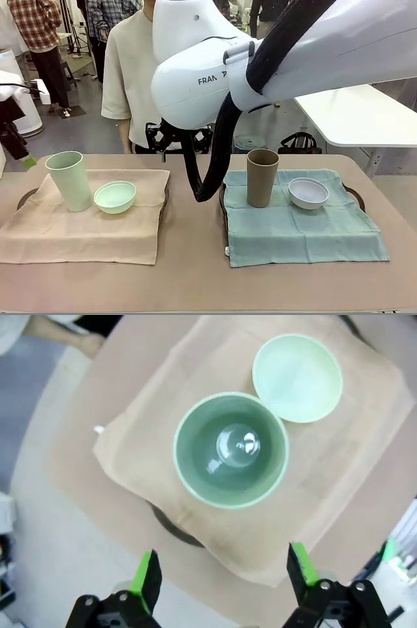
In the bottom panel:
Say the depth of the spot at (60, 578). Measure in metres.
I'd say 1.557 m.

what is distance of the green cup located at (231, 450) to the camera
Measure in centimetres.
Maybe 31.3 cm.

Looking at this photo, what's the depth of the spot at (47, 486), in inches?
The spot at (47, 486) sits about 56.4 in away.

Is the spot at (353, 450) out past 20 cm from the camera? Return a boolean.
true

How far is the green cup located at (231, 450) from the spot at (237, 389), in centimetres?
Roughly 8.9 cm.

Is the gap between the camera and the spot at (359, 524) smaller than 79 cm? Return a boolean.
true

